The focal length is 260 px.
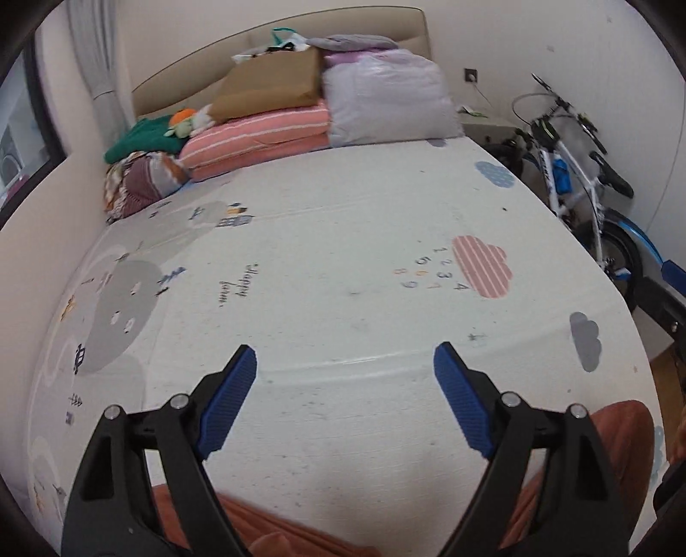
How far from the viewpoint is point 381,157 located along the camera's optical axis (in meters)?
0.765

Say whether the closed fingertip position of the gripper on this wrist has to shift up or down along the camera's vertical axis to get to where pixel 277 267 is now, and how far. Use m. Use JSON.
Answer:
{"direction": "up", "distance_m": 0.056}

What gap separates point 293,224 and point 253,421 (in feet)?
1.379

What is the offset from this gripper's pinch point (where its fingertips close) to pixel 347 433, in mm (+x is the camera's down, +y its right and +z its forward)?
(158, 4, 156)

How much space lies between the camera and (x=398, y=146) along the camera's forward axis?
81.4 cm

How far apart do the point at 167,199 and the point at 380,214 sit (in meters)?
0.899

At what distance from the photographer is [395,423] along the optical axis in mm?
286

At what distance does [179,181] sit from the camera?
91.9 cm

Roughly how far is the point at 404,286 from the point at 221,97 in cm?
96.1

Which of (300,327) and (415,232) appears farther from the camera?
(415,232)

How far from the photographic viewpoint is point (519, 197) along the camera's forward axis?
54.6cm

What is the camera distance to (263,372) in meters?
0.353

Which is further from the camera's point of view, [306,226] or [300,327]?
[306,226]

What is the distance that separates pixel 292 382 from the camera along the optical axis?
13.30 inches

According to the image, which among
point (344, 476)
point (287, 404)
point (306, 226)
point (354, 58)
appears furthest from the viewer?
point (354, 58)

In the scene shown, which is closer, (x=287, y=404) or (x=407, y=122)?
(x=287, y=404)

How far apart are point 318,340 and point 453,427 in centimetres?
22.8

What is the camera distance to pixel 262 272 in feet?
1.616

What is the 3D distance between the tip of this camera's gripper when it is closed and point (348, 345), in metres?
0.247

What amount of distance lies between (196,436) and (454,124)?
1.050 m

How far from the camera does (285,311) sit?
42.7 cm

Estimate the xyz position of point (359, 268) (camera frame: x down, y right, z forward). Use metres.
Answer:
(-0.018, 0.025, 0.469)

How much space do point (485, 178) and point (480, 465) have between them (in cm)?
68.0

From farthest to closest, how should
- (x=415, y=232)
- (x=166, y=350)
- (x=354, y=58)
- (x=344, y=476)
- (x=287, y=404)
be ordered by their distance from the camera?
(x=354, y=58) → (x=415, y=232) → (x=166, y=350) → (x=287, y=404) → (x=344, y=476)

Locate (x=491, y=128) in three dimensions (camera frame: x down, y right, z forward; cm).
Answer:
(-75.3, 73.6, 101.4)

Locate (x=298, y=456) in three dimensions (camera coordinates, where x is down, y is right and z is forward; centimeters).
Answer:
(22.5, -5.9, 27.4)

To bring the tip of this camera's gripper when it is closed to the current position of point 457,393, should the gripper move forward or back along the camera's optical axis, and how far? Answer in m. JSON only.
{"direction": "back", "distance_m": 0.039}
